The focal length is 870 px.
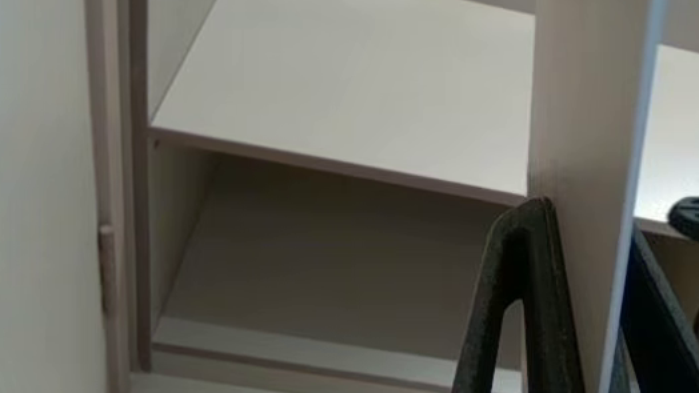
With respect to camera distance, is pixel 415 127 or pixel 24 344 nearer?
pixel 24 344

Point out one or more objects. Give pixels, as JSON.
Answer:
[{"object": "sign", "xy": [594, 81]}]

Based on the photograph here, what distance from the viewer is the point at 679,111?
1096 mm

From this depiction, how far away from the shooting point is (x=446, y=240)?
52.94 inches

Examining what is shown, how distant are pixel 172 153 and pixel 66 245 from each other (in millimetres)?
289

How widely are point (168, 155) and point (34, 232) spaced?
0.360 metres

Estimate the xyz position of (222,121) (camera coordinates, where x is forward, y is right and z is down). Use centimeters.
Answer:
(99.7, -13.3, -8.0)

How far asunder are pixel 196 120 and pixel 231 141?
0.049m

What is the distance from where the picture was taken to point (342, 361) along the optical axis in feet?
3.807

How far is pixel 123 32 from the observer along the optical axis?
0.887 meters

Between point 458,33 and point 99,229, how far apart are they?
1.712 feet

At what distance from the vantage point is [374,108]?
3.409 ft

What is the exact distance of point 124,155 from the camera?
971 mm

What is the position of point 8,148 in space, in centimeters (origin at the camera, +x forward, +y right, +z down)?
(65.0, -23.0, -3.1)

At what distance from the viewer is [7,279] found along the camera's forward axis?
2.173 ft

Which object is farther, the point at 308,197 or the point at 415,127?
the point at 308,197

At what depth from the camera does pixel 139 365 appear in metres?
1.182
